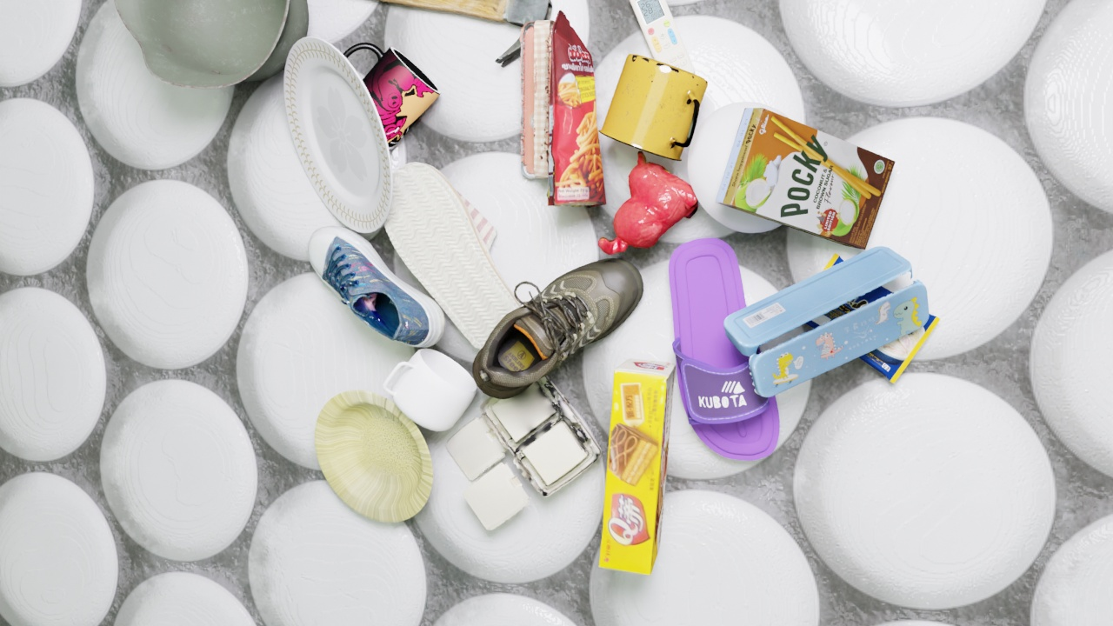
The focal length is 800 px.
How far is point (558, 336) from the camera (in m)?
0.868
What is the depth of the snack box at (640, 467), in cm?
93.2
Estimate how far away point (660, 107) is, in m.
0.845
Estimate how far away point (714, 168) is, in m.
0.862
